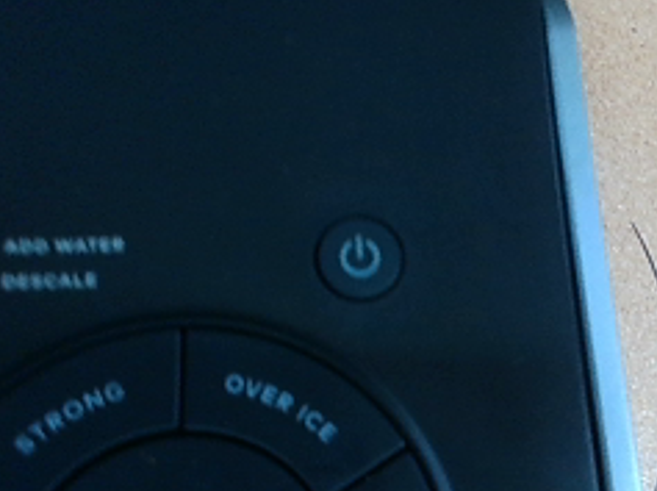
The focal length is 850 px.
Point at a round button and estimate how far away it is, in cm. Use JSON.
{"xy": [361, 253], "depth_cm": 11.6}
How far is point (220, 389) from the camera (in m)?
0.107
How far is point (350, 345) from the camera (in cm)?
11.2
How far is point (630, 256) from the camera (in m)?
0.456
